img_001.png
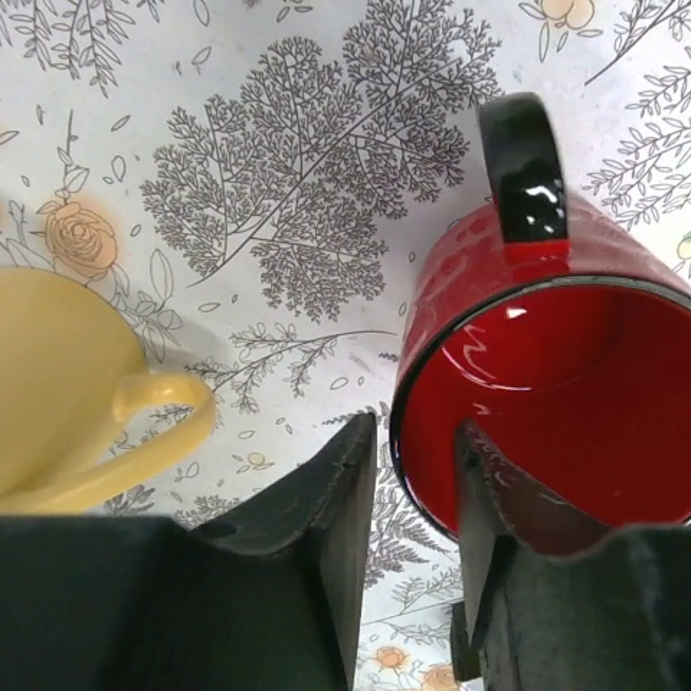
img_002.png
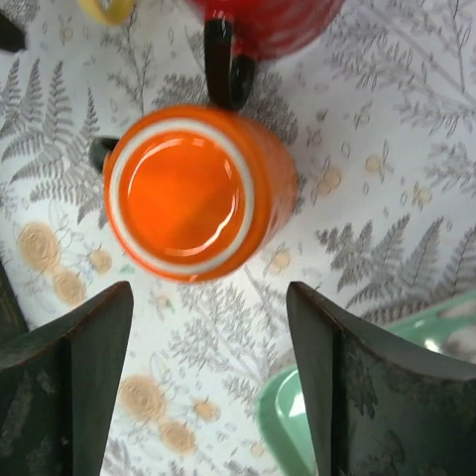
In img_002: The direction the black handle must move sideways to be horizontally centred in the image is right.
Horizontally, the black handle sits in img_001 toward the right.
